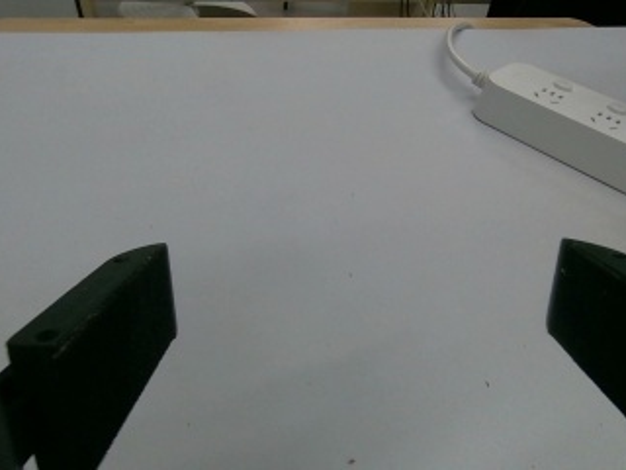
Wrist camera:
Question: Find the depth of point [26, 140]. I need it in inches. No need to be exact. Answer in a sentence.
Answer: The camera sees point [26, 140] at a depth of 10 in.

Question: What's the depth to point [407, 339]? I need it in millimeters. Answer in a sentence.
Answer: Measured from the camera, point [407, 339] is 182 mm away.

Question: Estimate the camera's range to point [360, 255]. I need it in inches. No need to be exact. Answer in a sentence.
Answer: The estimated depth of point [360, 255] from the camera is 8 in.

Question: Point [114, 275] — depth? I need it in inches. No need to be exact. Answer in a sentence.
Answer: Point [114, 275] lies at roughly 3 in from the camera.

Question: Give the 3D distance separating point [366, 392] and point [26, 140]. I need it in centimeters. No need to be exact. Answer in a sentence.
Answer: Between point [366, 392] and point [26, 140], the distance is 24 cm.

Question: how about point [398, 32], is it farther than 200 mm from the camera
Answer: Yes

